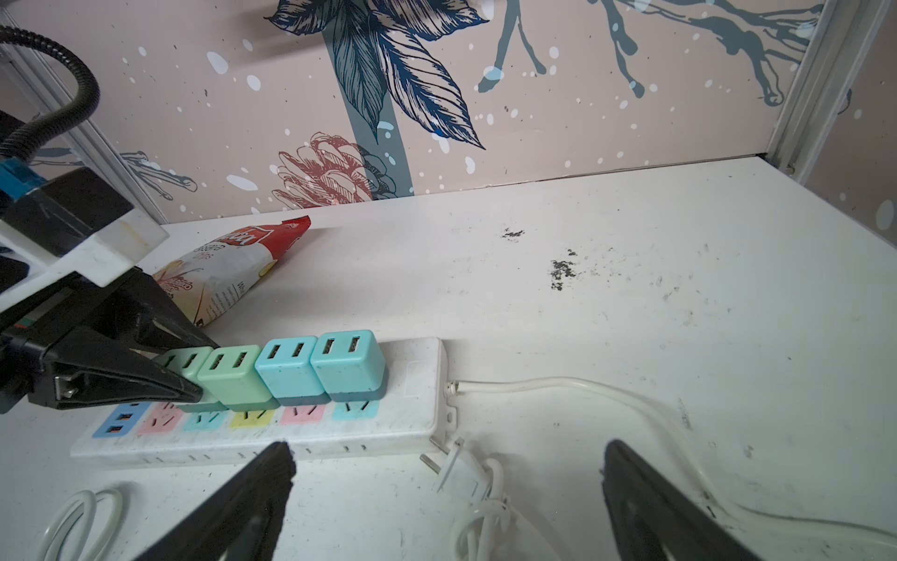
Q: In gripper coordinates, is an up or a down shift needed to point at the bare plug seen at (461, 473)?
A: down
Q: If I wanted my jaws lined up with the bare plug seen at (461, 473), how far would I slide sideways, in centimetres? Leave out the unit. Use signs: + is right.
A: 1.1
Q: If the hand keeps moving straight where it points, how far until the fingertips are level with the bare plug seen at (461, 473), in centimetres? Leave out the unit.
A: 5.7
